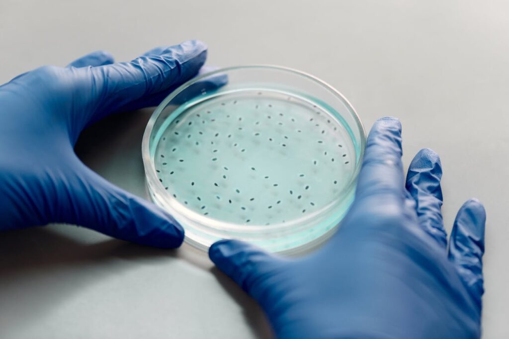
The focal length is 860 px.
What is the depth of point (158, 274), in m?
0.328
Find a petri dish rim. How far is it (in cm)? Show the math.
Position in the image: (227, 224)
Edge pixels: (146, 171), (364, 134)
Apparent size = √((364 - 146)² + (171 - 134)²) = 221 px
Real size ≈ 8.9 cm
Depth = focal length · real size / apparent size = 860 · 8.9 / 221 = 34.6 cm
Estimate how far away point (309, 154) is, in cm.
36.4
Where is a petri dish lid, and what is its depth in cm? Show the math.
Position in the image: (255, 156)
Edge pixels: (143, 153), (360, 161)
Apparent size = √((360 - 143)² + (161 - 153)²) = 217 px
Real size ≈ 9.2 cm
Depth = focal length · real size / apparent size = 860 · 9.2 / 217 = 36.5 cm
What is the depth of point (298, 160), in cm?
36.3
